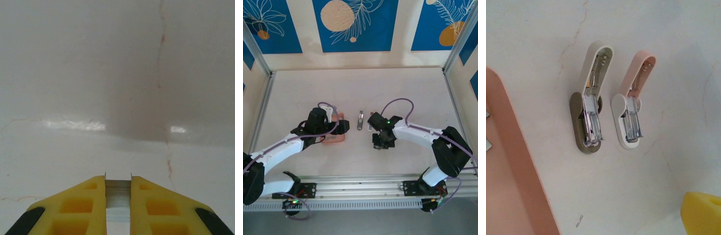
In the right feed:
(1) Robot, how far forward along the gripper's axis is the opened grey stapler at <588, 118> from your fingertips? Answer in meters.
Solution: Approximately 0.136m.
